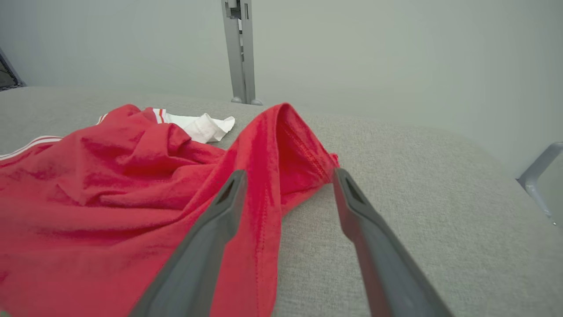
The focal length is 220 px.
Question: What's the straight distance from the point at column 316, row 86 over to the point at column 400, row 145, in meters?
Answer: 0.382 metres

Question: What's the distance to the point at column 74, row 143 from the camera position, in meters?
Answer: 0.197 metres

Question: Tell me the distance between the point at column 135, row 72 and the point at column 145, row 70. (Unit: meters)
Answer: 0.047 metres

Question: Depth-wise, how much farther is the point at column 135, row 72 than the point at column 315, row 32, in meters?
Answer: 0.172 metres

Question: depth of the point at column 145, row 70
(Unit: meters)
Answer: 0.715 metres

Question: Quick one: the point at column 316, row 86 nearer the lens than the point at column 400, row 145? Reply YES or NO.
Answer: NO

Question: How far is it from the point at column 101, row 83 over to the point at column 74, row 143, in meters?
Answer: 0.794 metres

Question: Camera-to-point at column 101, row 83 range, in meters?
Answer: 0.779 metres

